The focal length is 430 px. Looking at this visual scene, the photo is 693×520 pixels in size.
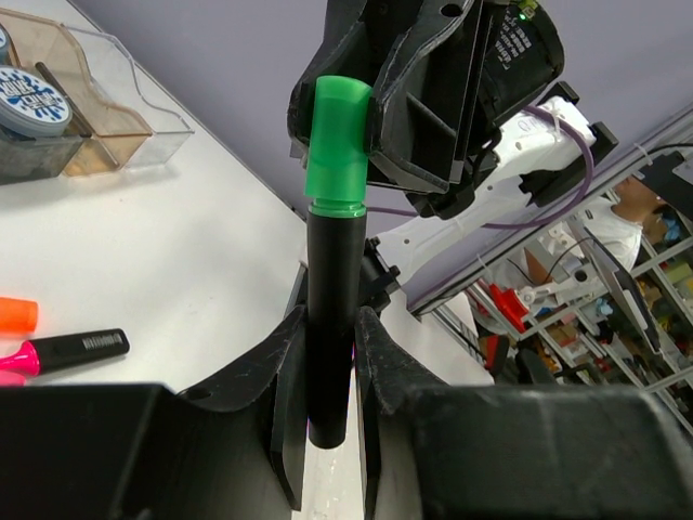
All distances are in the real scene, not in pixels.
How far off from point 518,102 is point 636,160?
1.998 ft

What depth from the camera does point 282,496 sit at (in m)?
0.078

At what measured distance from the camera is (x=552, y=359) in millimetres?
4192

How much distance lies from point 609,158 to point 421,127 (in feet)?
2.375

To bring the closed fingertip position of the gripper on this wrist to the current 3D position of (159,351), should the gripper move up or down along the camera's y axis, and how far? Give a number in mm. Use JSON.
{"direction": "down", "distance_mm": 63}

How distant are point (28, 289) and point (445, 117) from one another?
348 millimetres

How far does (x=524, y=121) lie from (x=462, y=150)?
257 millimetres

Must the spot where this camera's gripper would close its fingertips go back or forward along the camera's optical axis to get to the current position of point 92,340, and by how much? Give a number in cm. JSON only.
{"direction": "forward", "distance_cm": 18.8}

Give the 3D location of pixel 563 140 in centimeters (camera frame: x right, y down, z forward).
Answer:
(21.0, -12.3, 41.3)

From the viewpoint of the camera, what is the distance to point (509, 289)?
5.020ft

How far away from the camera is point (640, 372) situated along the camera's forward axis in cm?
412.6

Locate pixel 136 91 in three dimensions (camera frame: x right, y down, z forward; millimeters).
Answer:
(-275, -225, 543)

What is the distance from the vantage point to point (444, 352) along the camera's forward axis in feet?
3.025

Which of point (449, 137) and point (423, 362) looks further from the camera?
point (423, 362)

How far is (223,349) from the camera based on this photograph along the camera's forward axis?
453mm

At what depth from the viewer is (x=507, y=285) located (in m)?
1.576

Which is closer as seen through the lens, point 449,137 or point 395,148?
point 395,148

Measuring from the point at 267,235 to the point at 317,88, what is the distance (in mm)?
563

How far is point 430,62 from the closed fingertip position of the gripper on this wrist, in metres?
0.102

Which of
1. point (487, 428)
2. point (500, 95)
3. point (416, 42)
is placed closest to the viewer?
point (487, 428)

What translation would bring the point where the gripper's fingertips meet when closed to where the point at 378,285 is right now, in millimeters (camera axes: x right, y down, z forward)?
(41, 7, 365)

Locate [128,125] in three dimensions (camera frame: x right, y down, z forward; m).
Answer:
(-0.241, -0.154, 0.458)

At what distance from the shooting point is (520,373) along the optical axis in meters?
1.975

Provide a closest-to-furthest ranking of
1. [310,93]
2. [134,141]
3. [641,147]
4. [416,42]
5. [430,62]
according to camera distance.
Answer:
[310,93] → [416,42] → [430,62] → [134,141] → [641,147]

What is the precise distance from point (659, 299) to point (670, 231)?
717 mm

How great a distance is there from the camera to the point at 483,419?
33 millimetres

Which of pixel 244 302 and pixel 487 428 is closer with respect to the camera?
pixel 487 428
